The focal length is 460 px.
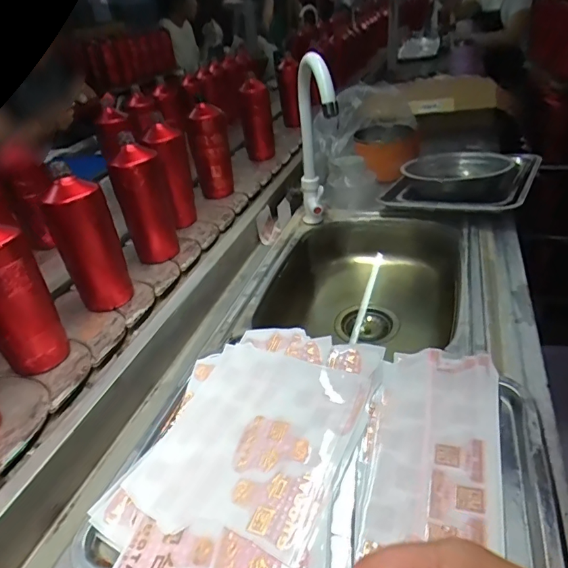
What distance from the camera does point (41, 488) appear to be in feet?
1.485

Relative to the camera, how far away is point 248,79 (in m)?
1.130

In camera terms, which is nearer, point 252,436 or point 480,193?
point 252,436

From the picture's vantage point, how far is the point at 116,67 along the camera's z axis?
2057 mm

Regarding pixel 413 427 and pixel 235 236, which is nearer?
pixel 413 427

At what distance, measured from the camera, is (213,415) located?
0.518 m

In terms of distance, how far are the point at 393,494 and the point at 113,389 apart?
33.5 cm

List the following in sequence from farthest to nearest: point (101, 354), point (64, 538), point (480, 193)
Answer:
point (480, 193)
point (101, 354)
point (64, 538)

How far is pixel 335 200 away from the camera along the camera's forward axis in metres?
0.960

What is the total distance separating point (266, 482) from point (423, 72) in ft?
6.892

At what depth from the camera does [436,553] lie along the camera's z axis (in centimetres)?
20.8

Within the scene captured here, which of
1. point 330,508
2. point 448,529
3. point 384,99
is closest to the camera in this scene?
point 448,529

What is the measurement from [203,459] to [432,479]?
0.222 metres

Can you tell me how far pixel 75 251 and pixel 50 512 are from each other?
334 millimetres

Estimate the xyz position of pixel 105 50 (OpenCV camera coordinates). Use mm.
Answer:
(-796, -1042, 2040)

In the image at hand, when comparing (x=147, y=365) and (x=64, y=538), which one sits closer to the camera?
(x=64, y=538)

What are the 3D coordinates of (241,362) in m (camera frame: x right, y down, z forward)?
(-0.053, 0.098, 0.573)

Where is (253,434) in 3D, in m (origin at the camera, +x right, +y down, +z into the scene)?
(-0.032, 0.157, 0.480)

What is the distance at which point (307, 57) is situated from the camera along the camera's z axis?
2.268 ft

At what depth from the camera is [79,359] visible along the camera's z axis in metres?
0.595

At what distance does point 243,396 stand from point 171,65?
2249 millimetres

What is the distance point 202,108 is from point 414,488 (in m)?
0.811

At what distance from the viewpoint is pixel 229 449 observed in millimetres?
472
